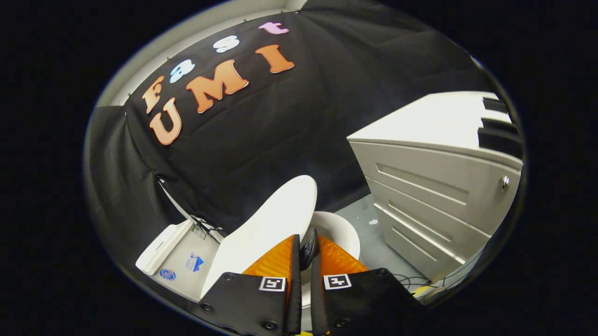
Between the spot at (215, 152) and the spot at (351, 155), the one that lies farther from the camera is the spot at (351, 155).
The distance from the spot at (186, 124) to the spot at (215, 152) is 35 cm.
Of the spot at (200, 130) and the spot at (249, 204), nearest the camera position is the spot at (200, 130).
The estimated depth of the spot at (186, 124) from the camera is 77 cm.
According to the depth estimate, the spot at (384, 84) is 78 cm from the camera.
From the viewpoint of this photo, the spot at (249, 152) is 93 cm away.
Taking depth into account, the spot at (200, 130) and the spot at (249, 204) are 73 cm apart.
